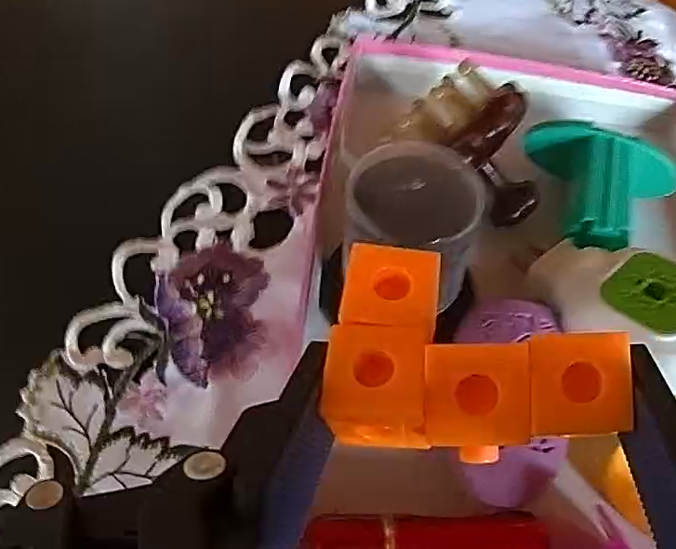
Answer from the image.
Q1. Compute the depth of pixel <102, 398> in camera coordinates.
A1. Approximately 19.7 centimetres.

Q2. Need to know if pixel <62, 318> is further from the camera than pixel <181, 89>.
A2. no

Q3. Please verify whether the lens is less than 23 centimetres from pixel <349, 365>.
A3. yes

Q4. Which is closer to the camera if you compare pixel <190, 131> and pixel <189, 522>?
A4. Pixel <189, 522> is the nearer one.

